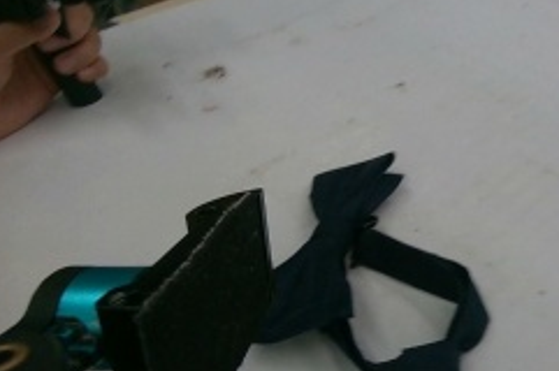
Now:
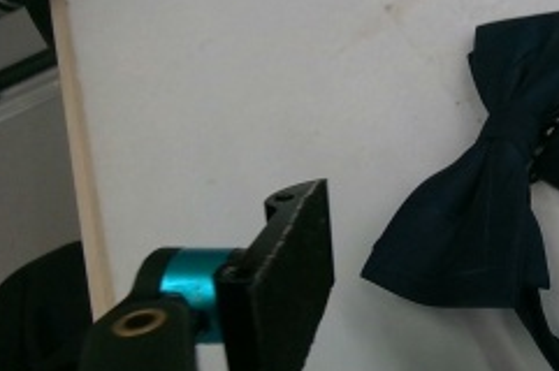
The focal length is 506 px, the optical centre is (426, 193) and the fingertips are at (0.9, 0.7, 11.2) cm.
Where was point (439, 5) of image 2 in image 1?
[289, 166]
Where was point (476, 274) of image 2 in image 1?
[304, 316]
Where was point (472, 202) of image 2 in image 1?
[304, 276]
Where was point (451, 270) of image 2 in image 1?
[287, 311]
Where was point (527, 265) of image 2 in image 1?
[339, 305]
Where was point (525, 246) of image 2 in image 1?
[340, 297]
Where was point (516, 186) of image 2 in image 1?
[331, 259]
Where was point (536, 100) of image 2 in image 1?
[348, 211]
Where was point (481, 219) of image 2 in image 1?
[308, 282]
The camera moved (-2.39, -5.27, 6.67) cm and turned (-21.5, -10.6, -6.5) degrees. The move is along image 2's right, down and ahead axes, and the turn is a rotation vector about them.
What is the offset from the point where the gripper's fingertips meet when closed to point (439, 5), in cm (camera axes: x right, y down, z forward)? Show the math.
Same point in image 1: (289, 166)
Lens distortion: small
Corrected for the turn = (289, 166) rotated by (21.5, 10.6, 6.5) degrees = (393, -46)
Disparity in y = -46 - 5 = -51 px
Pixels from centre = -46 - 193 = -239 px
Depth = (focal length * move down - pixels from centre * move ahead) / disparity = (506 * (-5.27) - (-239) * 6.67) / (-51) = (-2666.62 - (-1594.13)) / (-51) = -1072.49 / (-51) = 21.0 cm
Right of the camera = (x - centre x) * depth / focal length = (439 - 426) * 21.0 / 506 = 0.5 cm
Down from the camera = (y - centre y) * depth / focal length = (5 - 193) * 21.0 / 506 = -7.8 cm
From the fingertips = (right, down, depth) - fingertips = (0.5, -7.8, 21.0) - (0.9, 0.7, 11.2) = (-0.4, -8.5, 9.8) cm
Is that point where the fingertips would close? no
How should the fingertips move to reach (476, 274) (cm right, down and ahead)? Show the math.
Same point in image 1: (304, 316)
Lens distortion: small
Corrected for the turn = (304, 316) rotated by (21.5, 10.6, 6.5) degrees = (400, 114)
Disparity in y = 114 - 274 = -160 px
Pixels from centre = 114 - 193 = -79 px
Depth = (focal length * move down - pixels from centre * move ahead) / disparity = (506 * (-5.27) - (-79) * 6.67) / (-160) = (-2666.62 - (-526.93)) / (-160) = -2139.69 / (-160) = 13.4 cm
Right of the camera = (x - centre x) * depth / focal length = (476 - 426) * 13.4 / 506 = 1.3 cm
Down from the camera = (y - centre y) * depth / focal length = (274 - 193) * 13.4 / 506 = 2.1 cm
From the fingertips = (right, down, depth) - fingertips = (1.3, 2.1, 13.4) - (0.9, 0.7, 11.2) = (0.4, 1.4, 2.2) cm
Is that point where the fingertips would close? no
